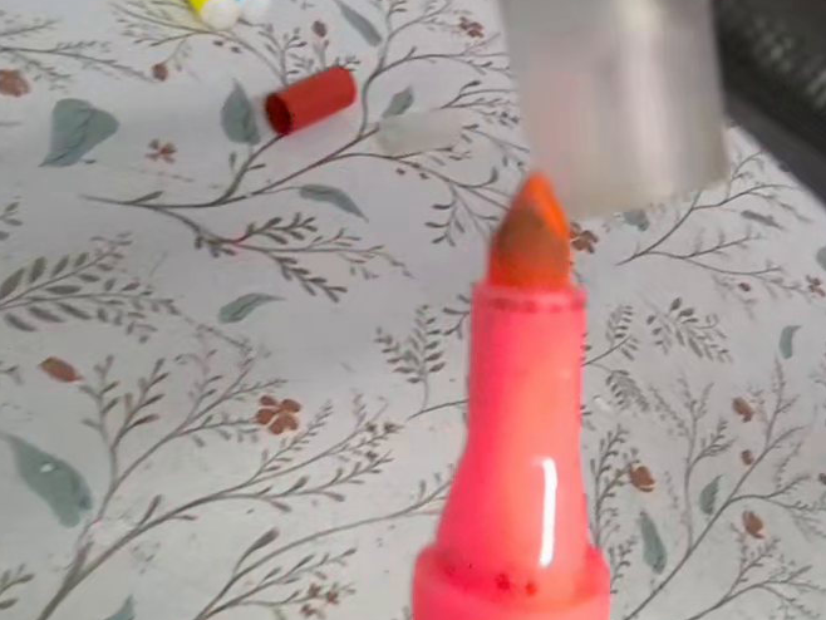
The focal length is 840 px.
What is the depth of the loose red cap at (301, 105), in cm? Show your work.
True size ≈ 4.0 cm
Edges: (267, 121), (355, 80)
Apparent size = √((355 − 267)² + (121 − 80)²) = 97 px
Distance = focal length × true size ÷ apparent size = 840 × 4.0 ÷ 97 = 34.6 cm
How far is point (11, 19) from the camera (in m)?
0.29
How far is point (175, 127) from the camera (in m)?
0.30
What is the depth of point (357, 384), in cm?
28.8
